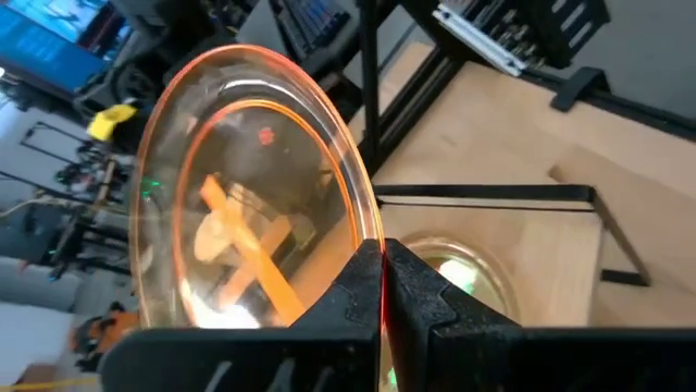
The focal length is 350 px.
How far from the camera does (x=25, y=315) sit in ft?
13.323

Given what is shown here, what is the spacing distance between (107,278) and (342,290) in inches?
203.96

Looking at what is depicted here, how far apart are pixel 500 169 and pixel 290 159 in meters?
0.379

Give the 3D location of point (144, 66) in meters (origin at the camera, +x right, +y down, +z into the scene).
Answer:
(-0.176, -0.113, 0.298)

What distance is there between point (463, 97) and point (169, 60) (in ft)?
1.373

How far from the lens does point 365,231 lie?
11.5 centimetres

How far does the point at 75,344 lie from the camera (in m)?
3.386

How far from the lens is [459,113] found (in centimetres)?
53.9

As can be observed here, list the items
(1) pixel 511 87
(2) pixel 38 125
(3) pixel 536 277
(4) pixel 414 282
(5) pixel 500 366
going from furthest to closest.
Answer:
(2) pixel 38 125 > (1) pixel 511 87 > (3) pixel 536 277 > (4) pixel 414 282 > (5) pixel 500 366

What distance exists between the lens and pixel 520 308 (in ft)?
0.754

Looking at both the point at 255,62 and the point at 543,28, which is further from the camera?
the point at 543,28

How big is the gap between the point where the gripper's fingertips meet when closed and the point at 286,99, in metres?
0.071

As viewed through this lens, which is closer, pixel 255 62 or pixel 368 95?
pixel 255 62

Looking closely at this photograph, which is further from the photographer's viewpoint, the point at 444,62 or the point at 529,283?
the point at 444,62

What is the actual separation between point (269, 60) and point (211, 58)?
35 mm

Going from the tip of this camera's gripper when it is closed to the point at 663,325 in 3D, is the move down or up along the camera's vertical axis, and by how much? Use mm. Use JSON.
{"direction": "down", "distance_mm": 83}

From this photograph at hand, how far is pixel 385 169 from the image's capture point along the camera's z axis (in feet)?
2.009

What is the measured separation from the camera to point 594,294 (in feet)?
0.677

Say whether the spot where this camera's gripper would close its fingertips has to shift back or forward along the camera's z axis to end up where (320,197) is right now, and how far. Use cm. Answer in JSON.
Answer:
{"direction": "forward", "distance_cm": 2.0}

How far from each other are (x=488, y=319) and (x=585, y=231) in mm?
203

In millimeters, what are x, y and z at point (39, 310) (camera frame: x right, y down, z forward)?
(-3706, 1322, 4153)

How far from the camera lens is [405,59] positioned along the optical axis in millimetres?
688

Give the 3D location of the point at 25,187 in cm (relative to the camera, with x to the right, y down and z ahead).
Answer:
(-353.1, -12.9, 378.4)

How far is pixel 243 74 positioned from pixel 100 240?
468.5 cm

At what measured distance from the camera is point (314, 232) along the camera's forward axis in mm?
130

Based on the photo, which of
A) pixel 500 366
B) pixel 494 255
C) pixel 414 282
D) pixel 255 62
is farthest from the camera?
pixel 494 255

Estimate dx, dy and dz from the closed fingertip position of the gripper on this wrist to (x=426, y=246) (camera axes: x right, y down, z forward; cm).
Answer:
(5.3, 2.0, 18.5)
